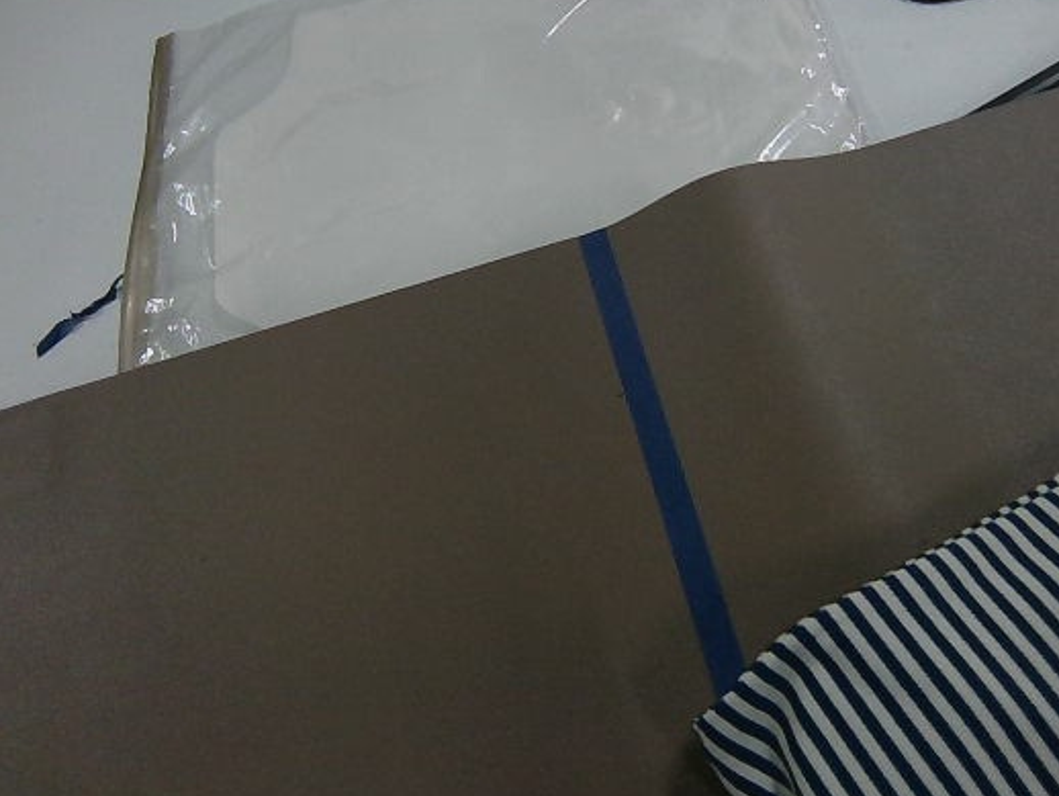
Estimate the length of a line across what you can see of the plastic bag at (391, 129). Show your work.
True size ≈ 37.3 cm
Edges: (137, 205), (812, 5)
Apparent size = √((812 − 137)² + (205 − 5)²) = 704 px
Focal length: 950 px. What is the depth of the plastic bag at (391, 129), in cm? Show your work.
Distance from the camera = focal length × true size ÷ apparent size = 950 × 37.3 ÷ 704 = 50.3 cm
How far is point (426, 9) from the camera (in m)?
0.545
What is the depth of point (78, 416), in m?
0.321
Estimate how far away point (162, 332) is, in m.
0.454
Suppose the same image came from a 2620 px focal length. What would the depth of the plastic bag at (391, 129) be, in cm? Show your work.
Distance from the camera = focal length × true size ÷ apparent size = 2620 × 37.3 ÷ 704 = 138.8 cm
